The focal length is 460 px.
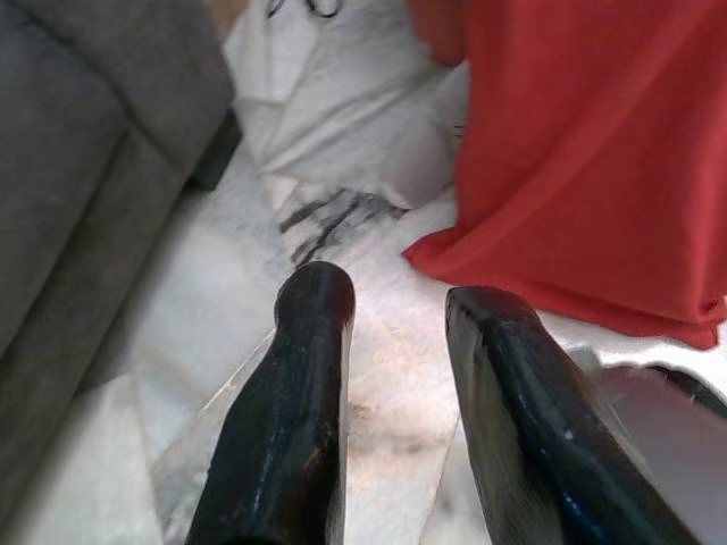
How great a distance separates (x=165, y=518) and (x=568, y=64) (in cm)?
67.8

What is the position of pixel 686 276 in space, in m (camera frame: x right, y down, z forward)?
(0.285, 0.004, 0.406)

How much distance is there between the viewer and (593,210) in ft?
1.27

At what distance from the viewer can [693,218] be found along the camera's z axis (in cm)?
35.4

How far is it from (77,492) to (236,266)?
393mm

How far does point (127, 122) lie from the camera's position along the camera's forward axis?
0.55m

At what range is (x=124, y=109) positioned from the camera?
543 mm

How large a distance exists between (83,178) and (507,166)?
1.460ft

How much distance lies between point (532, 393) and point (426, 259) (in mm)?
532

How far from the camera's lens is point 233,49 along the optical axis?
0.86 metres

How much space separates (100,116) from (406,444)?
0.52 metres

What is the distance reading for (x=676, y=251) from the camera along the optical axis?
1.264 feet

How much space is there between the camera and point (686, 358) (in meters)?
0.53

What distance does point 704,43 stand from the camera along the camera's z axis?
10.08 inches

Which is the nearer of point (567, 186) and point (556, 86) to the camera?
point (556, 86)

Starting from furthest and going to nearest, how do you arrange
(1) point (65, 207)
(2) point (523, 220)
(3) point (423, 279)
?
1. (3) point (423, 279)
2. (1) point (65, 207)
3. (2) point (523, 220)

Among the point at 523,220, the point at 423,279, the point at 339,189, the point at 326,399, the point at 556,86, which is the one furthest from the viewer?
the point at 339,189

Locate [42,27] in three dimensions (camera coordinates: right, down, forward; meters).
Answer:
(-0.310, -0.235, 0.441)

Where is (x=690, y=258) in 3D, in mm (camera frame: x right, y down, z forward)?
(275, -12, 388)

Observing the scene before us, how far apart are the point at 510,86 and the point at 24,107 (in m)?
0.43

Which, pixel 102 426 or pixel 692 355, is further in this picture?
pixel 102 426

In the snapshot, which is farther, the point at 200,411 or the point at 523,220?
the point at 200,411

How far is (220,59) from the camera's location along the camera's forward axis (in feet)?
2.15
